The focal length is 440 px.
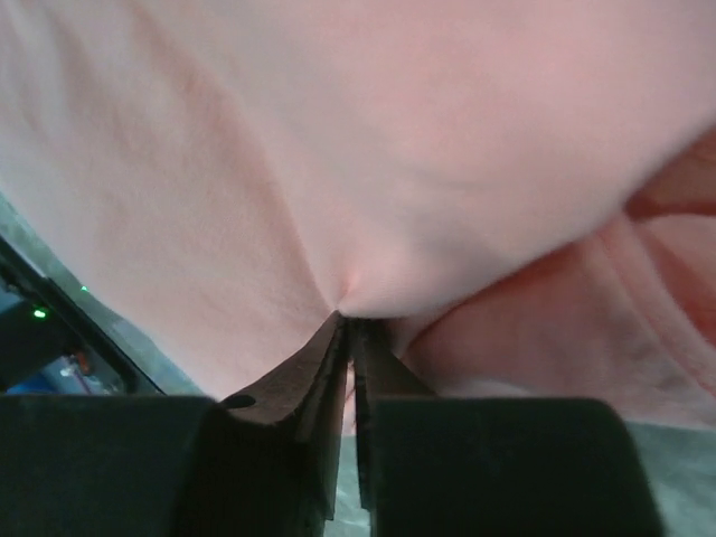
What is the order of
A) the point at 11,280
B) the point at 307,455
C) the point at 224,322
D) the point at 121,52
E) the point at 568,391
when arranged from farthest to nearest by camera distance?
the point at 11,280 → the point at 224,322 → the point at 121,52 → the point at 568,391 → the point at 307,455

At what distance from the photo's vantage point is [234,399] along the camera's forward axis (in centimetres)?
7.7

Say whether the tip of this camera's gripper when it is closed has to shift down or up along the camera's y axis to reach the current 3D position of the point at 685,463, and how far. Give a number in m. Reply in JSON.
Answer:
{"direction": "down", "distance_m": 0.032}

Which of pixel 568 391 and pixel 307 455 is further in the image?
pixel 568 391

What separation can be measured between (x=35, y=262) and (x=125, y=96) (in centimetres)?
33.2

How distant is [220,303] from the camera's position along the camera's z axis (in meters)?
0.17

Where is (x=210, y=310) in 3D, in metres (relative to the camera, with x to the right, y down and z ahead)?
(-0.064, 0.018, 0.181)

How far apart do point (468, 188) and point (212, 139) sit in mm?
88

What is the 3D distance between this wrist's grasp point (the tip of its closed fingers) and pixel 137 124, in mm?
104

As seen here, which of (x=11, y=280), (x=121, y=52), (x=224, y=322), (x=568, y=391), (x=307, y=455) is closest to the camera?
(x=307, y=455)

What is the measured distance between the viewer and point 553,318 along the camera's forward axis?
100 mm

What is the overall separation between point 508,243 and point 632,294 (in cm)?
2.7

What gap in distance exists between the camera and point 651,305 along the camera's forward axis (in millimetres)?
89

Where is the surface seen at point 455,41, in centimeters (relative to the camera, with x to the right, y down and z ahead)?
(1.8, -4.4, 8.6)

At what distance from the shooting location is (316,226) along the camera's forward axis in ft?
0.43

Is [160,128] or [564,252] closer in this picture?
[564,252]

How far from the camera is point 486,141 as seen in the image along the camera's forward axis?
0.294 feet

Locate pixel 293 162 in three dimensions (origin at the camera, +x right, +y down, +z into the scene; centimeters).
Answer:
(-2.1, -3.0, 12.6)

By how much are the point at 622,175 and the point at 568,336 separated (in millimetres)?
38

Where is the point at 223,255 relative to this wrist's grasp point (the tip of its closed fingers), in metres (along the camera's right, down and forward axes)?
(-0.047, -0.022, 0.010)

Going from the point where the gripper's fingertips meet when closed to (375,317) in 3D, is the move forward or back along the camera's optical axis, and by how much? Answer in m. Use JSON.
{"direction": "back", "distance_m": 0.024}

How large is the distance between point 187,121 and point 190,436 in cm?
12.9

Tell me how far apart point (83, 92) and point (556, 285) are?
0.18m

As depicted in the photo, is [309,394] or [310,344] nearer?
[309,394]

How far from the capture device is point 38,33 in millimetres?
164

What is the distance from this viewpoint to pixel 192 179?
15.3 centimetres

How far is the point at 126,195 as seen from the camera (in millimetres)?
180
